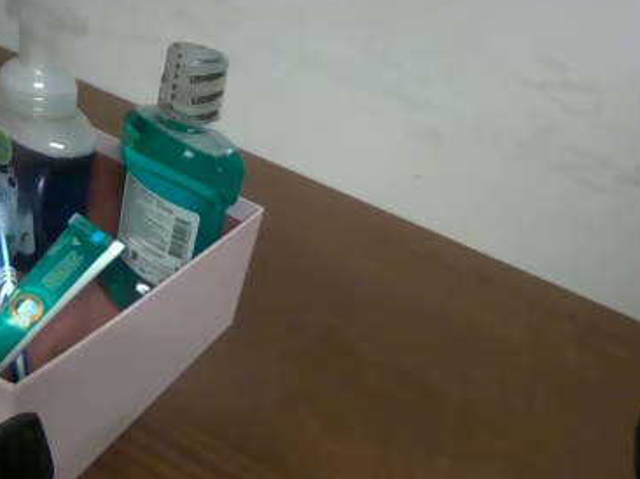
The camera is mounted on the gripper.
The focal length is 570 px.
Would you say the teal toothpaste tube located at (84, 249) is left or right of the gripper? I'm going with left.
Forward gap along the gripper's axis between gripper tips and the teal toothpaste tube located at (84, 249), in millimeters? Close to 220 mm.
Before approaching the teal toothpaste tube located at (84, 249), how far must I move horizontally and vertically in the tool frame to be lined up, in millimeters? It's 138 mm left and 71 mm down.
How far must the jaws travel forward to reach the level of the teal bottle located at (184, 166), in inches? About 8.4 in, forward only.
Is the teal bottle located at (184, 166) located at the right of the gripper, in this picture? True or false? False
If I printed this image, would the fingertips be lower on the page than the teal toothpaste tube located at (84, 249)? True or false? True.
